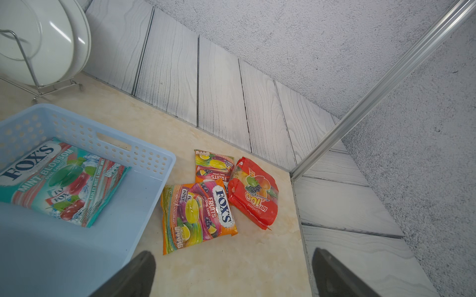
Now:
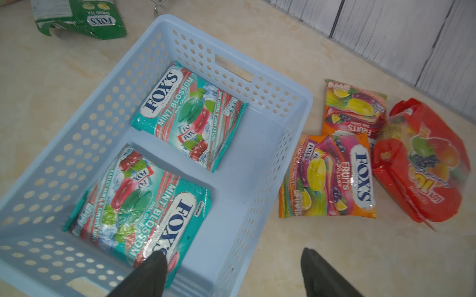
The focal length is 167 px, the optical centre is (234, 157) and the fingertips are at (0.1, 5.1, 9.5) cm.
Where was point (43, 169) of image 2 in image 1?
out of view
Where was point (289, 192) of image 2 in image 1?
[170, 229]
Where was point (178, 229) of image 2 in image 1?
out of view
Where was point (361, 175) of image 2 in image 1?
[221, 204]
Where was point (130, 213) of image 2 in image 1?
out of view
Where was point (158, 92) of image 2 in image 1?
[25, 162]
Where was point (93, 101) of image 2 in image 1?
out of view
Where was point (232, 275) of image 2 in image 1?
out of view
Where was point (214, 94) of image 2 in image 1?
[96, 161]
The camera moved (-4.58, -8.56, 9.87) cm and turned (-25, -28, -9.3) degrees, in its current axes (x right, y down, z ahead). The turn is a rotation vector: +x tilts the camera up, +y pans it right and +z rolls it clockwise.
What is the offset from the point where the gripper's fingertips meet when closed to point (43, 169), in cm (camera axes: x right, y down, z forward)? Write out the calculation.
In image 1: out of view, so can't triangulate
Estimated depth: about 18.4 cm
Right of the camera: about -21.2 cm
Down from the camera: about 1.1 cm
From the fingertips = (right, down, depth) - fingertips = (-21.2, 1.1, 18.4) - (0.1, 5.1, 9.5) = (-21.3, -4.0, 8.9) cm
Would the fingertips close on that exact spot? no
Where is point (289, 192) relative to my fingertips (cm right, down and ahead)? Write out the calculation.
In image 1: (170, 229)
Lens distortion: small, but non-square pixels can throw off triangulation
Estimated depth: about 27.2 cm
Right of the camera: about 8.9 cm
Down from the camera: about 5.2 cm
From the fingertips = (right, down, depth) - fingertips = (8.9, 5.2, 27.2) - (0.1, 5.1, 9.5) = (8.8, 0.1, 17.7) cm
Would the fingertips close on that exact spot? no
